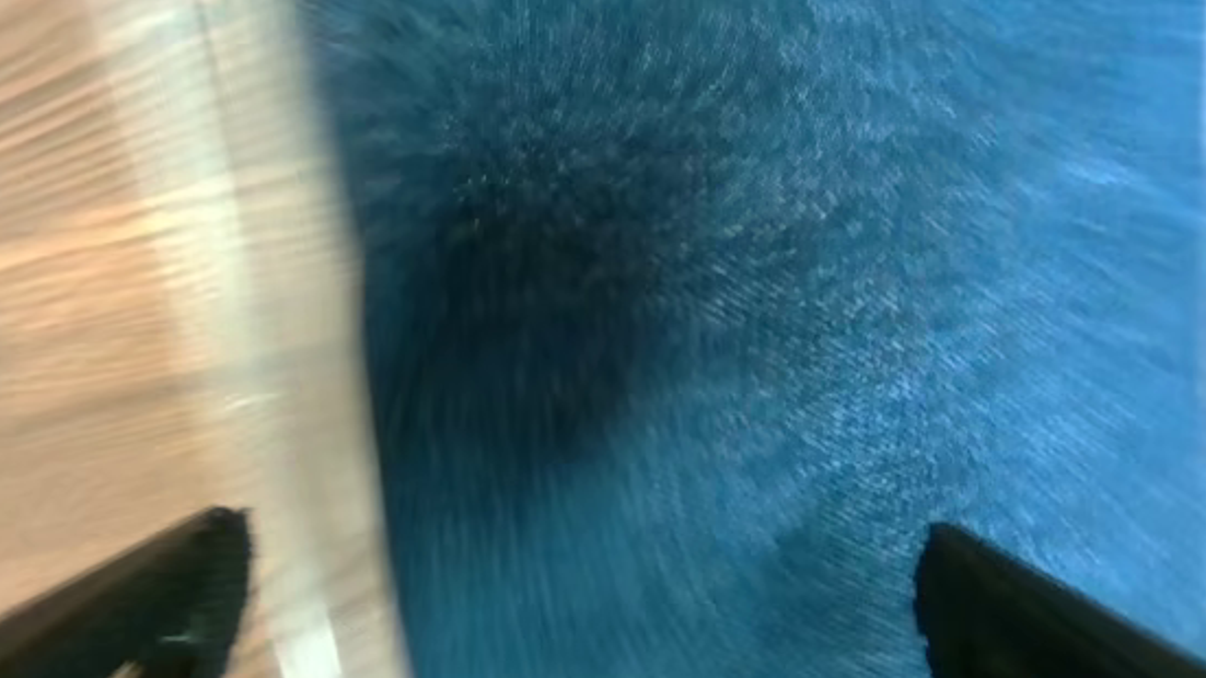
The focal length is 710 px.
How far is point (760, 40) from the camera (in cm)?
26.8
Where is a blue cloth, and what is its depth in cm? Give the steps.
Location: (773, 167)
Edge pixels: (367, 300), (1201, 288)
Size in the image = √((1201 − 367)² + (300 − 288)²) = 834 px
Actual size ≈ 34.4 cm
Depth = focal length × actual size / size in the image = 710 × 34.4 / 834 = 29.3 cm
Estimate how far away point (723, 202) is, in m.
0.28
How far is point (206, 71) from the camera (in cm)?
27.0
